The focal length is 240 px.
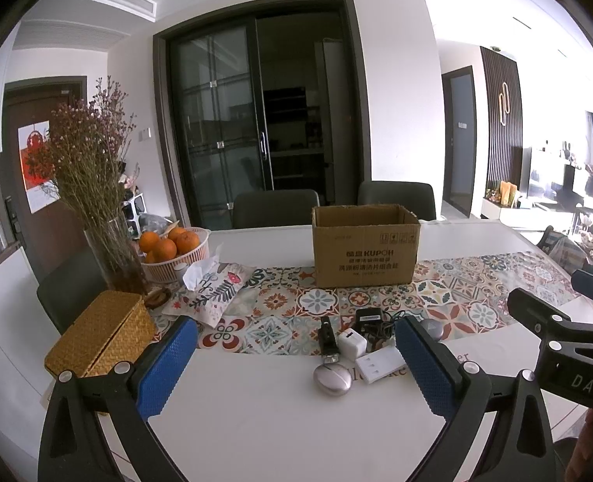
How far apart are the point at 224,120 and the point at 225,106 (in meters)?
0.120

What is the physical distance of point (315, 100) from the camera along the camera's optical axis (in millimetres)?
1632

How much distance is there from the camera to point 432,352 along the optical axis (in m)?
0.072

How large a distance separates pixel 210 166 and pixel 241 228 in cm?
106.9

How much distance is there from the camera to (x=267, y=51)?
1440mm

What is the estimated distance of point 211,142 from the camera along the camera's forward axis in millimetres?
1682

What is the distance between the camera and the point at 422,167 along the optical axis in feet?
5.039

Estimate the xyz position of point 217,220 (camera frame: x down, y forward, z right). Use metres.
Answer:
(-0.176, 1.984, -0.677)

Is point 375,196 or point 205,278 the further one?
point 375,196

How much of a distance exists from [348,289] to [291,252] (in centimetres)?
24.3

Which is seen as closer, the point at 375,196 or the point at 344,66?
the point at 375,196

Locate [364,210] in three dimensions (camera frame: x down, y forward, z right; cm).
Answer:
(-8.1, 60.3, 17.7)

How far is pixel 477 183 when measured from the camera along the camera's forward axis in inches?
93.58

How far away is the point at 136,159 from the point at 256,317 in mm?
1937

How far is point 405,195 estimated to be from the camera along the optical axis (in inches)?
39.66

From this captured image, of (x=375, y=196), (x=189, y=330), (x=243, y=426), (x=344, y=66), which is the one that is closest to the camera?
(x=189, y=330)

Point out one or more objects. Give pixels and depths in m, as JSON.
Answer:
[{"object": "silver case", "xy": [332, 378], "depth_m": 0.304}, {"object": "fabric tissue pouch", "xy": [213, 289], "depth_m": 0.484}, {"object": "black stick", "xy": [328, 337], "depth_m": 0.368}, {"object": "woven box", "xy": [101, 335], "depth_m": 0.303}]

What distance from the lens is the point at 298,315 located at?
47.6 centimetres
